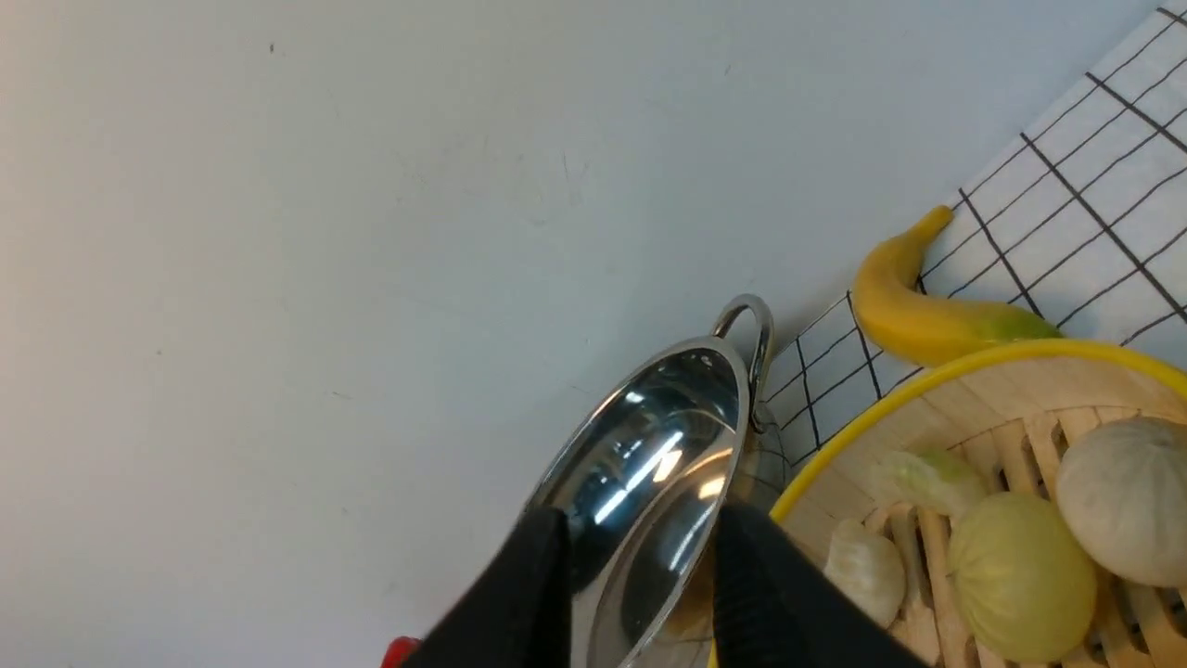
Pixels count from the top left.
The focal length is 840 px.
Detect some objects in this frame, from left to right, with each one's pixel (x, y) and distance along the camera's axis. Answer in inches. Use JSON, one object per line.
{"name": "stainless steel pan", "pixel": [642, 485], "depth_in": 24.5}
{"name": "white round vegetable", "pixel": [865, 566], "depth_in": 13.5}
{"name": "yellow banana", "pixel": [924, 330], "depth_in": 17.0}
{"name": "yellow-rimmed basket", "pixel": [1012, 411], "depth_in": 13.8}
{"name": "yellow round vegetable", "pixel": [1024, 586], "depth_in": 10.1}
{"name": "white round vegetable", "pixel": [1121, 488], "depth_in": 9.6}

